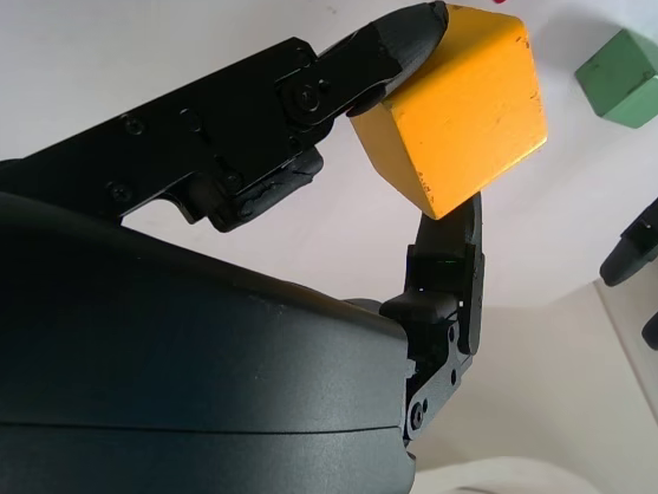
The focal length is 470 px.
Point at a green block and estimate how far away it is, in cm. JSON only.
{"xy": [631, 80], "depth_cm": 31.5}
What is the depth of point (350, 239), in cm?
50.1
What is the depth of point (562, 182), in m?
0.489
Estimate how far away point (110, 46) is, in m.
0.264
